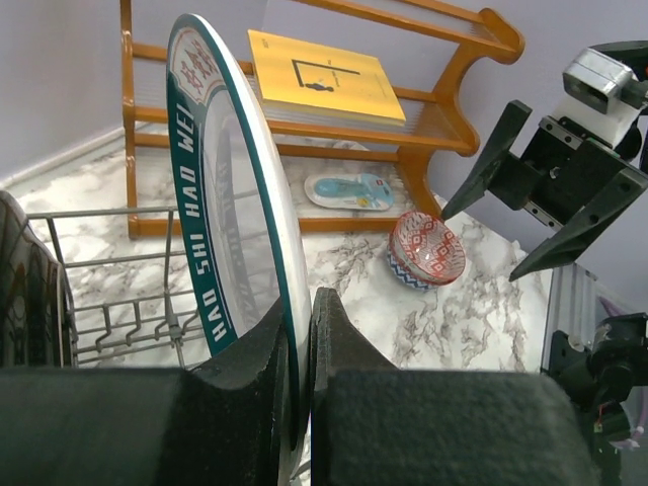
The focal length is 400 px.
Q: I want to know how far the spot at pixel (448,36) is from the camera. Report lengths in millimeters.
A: roughly 490 mm
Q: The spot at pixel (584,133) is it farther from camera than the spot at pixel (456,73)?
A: nope
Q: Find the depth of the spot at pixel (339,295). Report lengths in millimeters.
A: roughly 552 mm
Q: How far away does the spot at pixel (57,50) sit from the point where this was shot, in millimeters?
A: roughly 461 mm
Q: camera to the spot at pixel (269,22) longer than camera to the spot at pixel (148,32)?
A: yep
